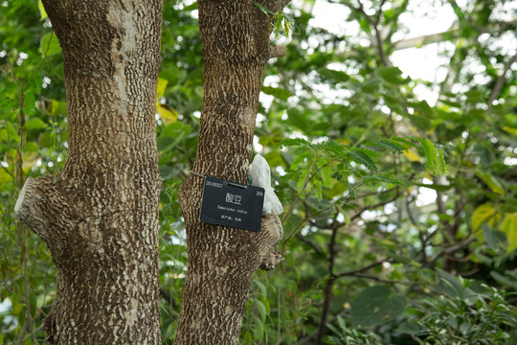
[request] Is the white tag on branch at pixel (x=265, y=183) farther from the camera than the green leaf at pixel (x=376, y=307), or is it the other way around?
A) the green leaf
B) the white tag on branch
[reply] A
[request] Give an estimate of the distance between the white tag on branch at pixel (x=265, y=183) and the tree branch at pixel (x=364, y=268).
A) 3754 mm
B) 797 mm
C) 1730 mm
[reply] B
[request] camera to the tree branch at pixel (x=364, y=268) longer than camera to the twig at pixel (x=303, y=189)?
A) Yes
B) No
[reply] A
[request] What's the z-distance of the spot at (x=257, y=60) from the camera?
A) 2058 mm
B) 1114 mm
C) 603 mm
[reply] B
